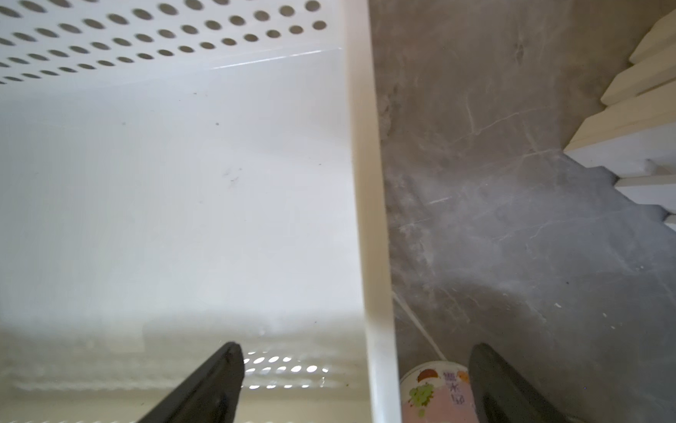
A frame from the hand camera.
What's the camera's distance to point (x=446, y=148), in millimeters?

178

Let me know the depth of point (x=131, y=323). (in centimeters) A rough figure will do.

21

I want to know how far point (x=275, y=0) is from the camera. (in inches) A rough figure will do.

6

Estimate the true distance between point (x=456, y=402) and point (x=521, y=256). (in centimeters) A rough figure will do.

10

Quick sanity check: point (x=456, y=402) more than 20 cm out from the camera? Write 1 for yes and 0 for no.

0

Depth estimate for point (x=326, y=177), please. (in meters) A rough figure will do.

0.19

